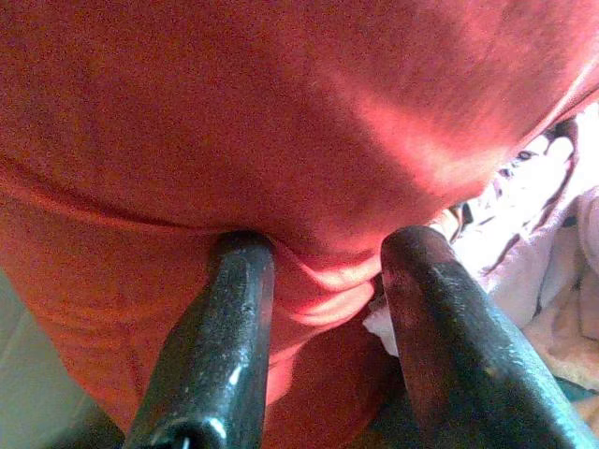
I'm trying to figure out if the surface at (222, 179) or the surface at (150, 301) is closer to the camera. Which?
the surface at (222, 179)

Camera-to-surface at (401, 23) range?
around 62mm

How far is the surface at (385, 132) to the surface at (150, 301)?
around 94mm

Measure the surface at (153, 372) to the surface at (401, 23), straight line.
around 71mm

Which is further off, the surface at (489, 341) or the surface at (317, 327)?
the surface at (317, 327)

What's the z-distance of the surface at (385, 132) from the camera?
around 77mm

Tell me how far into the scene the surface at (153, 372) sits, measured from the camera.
around 61mm

